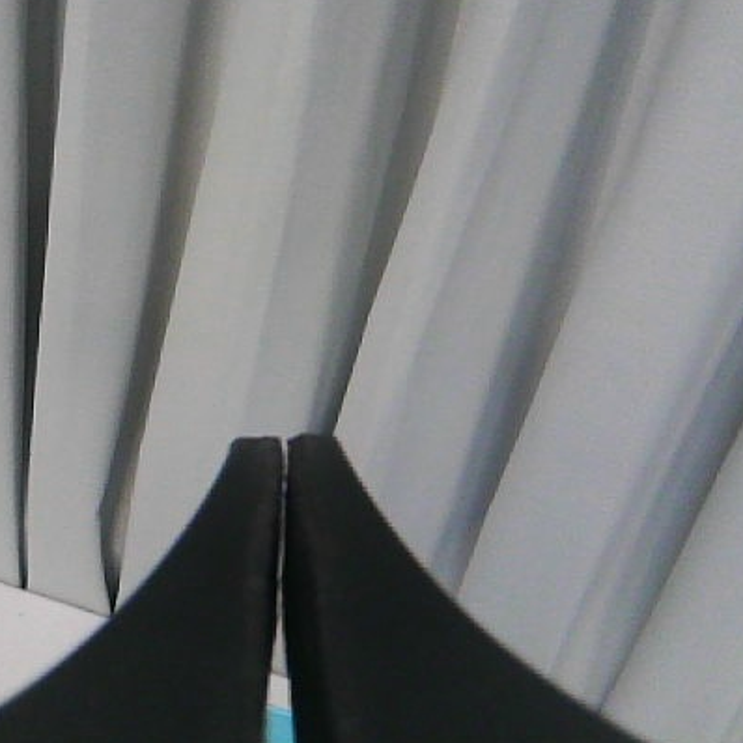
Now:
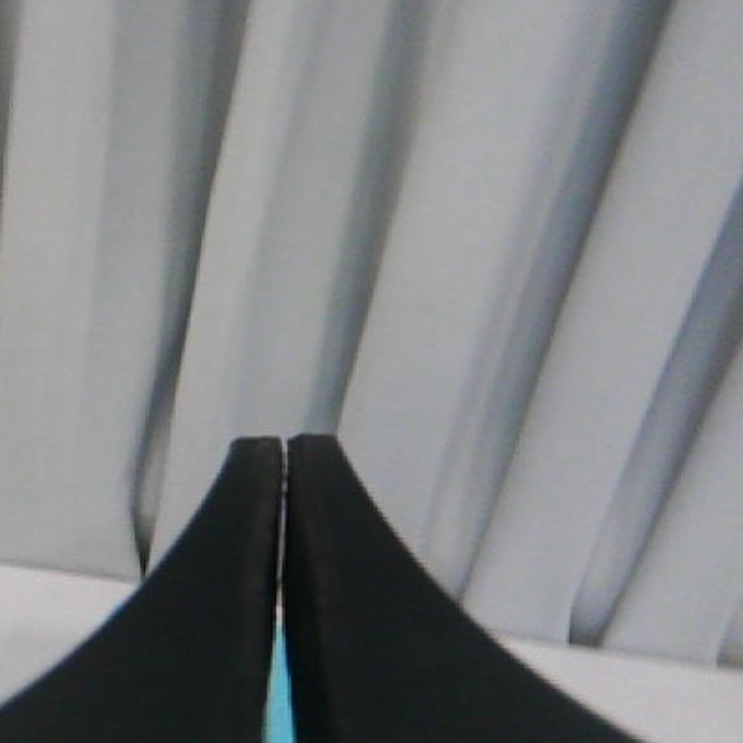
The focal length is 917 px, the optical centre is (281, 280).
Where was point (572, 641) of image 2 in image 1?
out of view
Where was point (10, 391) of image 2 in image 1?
[162, 462]
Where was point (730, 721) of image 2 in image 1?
out of view
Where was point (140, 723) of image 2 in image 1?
on the gripper
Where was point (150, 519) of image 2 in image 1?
hidden
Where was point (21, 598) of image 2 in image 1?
hidden
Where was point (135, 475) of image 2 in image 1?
hidden
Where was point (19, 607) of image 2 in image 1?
hidden
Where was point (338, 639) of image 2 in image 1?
on the gripper
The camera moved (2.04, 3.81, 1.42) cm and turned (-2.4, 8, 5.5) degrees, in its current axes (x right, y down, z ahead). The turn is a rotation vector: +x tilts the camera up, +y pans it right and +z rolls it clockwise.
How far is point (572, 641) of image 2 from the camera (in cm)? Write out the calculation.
Match in image 1: out of view, so can't triangulate
Depth ≈ 72.5 cm
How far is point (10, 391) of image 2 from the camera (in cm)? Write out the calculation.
Match in image 1: (162, 462)
Lens distortion: small
With the camera's turn undone = (162, 462) rotated by (2.4, -8, -5.5) degrees = (47, 444)
Parallax in y = 444 - 391 = 53 px
Pixels from centre = 444 - 280 = 164 px
Depth = (focal length · move down - pixels from centre · move ahead) / parallax = (917 · 3.81 - 164 · 1.42) / 53 = (3493.77 - 232.88) / 53 = 3260.89 / 53 = 61.5 cm
